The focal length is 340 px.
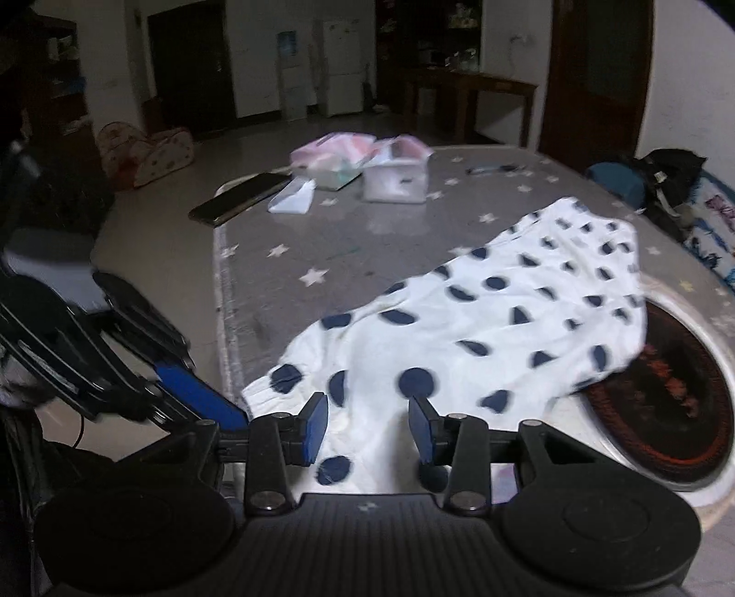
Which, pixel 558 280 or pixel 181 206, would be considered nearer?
pixel 558 280

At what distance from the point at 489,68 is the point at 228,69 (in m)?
3.076

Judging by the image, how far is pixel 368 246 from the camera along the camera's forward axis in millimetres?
356

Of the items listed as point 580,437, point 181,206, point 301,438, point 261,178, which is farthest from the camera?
point 181,206

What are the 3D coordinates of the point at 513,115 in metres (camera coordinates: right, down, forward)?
(1.218, -1.666, 2.258)

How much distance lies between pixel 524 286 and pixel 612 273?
0.465 ft

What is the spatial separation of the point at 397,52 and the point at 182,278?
383.4 cm

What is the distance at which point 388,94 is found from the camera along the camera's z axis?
3759 millimetres

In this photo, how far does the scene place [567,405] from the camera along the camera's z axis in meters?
0.215

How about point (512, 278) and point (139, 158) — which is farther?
point (139, 158)

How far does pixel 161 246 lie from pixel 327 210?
1.707 m

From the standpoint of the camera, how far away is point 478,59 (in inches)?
87.81

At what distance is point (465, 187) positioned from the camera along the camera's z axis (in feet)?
1.546

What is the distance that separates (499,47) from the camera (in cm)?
201.1

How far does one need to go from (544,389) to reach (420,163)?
316 mm

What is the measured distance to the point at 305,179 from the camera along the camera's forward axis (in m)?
0.428

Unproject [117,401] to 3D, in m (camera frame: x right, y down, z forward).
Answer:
(-0.108, 0.036, 0.117)

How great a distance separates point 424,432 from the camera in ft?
0.348

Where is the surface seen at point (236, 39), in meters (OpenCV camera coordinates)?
(-1.593, -3.427, 2.926)

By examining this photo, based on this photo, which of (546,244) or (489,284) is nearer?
(489,284)

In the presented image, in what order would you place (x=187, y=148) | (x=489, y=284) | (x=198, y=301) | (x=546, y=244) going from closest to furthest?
(x=489, y=284), (x=546, y=244), (x=198, y=301), (x=187, y=148)

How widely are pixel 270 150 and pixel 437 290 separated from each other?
2.966m

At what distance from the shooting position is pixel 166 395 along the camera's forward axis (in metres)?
0.134
